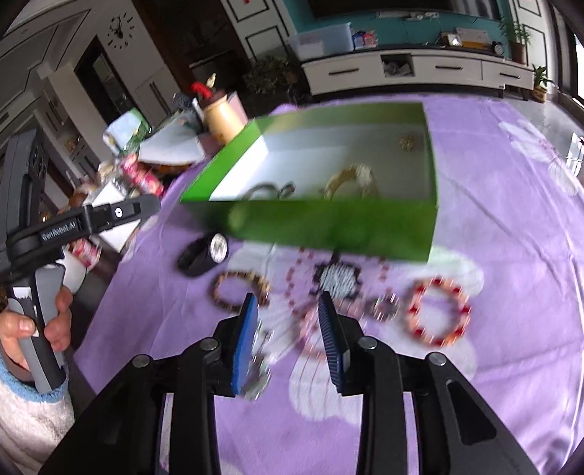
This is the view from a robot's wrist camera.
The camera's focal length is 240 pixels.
Input: Is it the case that the point at (220, 387) is closer to the camera than the point at (465, 186)? Answer yes or no.
Output: Yes
Input: Camera-to-point at (101, 245) range, in m?
Output: 0.468
Input: I'm trying to figure out if the point at (160, 236) or the point at (440, 81) is closer to the camera. Which?
Output: point at (160, 236)
Input: depth from camera for the point at (174, 290)
(Unit: m)
Output: 0.274
Input: The point at (347, 192) is how far from the camera, in m?
Output: 0.271
Input: How far is the point at (347, 192) from the point at (160, 236), in m?
Output: 0.314
